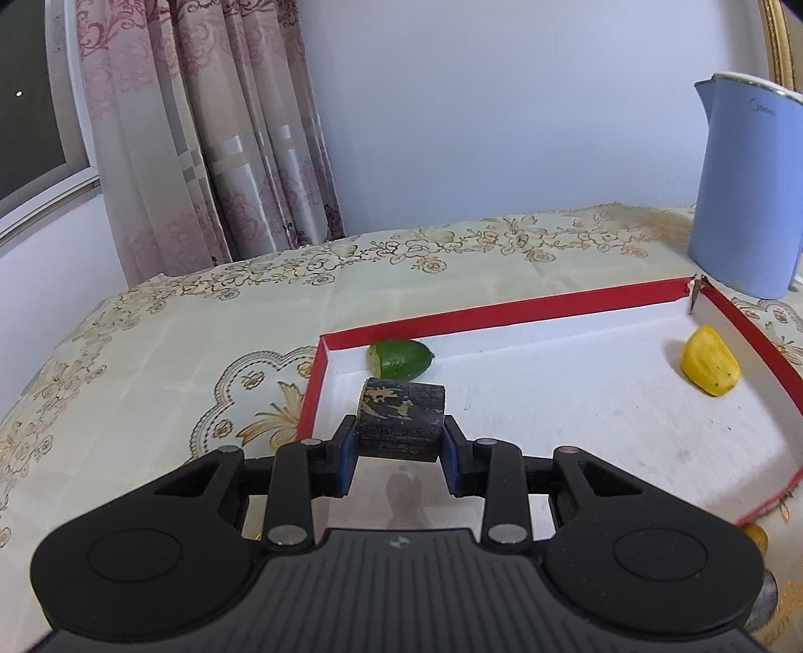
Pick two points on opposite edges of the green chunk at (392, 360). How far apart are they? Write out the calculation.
True span ≈ 4.1 cm
Opposite edges: (370, 360), (431, 360)
Apparent span = 431 − 370 = 61 px
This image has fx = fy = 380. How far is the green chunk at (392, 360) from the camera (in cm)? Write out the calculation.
Depth = focal length × true span / apparent span = 380 × 4.1 / 61 = 25.5 cm
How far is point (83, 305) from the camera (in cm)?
62.9
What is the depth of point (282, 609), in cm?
4.2
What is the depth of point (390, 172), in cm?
106.6
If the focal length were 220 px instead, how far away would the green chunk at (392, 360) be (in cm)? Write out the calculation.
Depth = focal length × true span / apparent span = 220 × 4.1 / 61 = 14.8 cm
